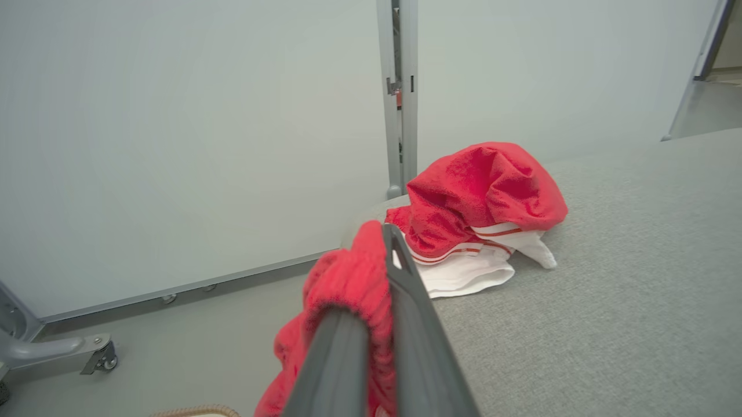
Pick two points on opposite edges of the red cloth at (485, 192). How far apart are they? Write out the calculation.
Actual size ≈ 19.1 cm
Opposite edges: (386, 217), (551, 177)
Size in the image = √((551 - 386)² + (217 - 177)²) = 170 px
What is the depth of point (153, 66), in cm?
49.8
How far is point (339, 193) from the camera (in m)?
0.720
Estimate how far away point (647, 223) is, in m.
0.308
